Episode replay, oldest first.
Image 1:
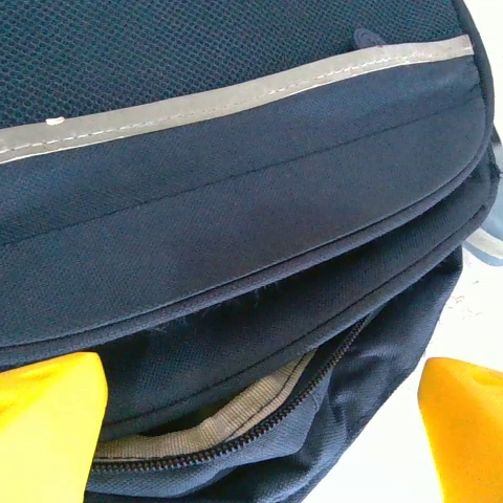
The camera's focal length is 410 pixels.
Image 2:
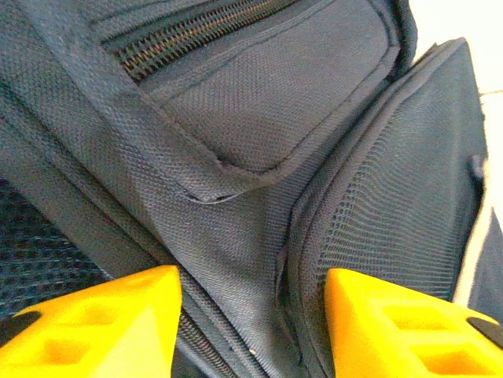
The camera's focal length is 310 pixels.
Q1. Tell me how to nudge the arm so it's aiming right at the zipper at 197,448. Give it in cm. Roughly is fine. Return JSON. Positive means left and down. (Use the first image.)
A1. {"left_cm": 2, "down_cm": 3}

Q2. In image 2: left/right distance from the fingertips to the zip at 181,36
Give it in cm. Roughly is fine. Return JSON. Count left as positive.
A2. {"left_cm": 2}

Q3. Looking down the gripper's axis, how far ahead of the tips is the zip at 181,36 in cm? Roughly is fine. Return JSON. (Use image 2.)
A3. {"result_cm": 3}

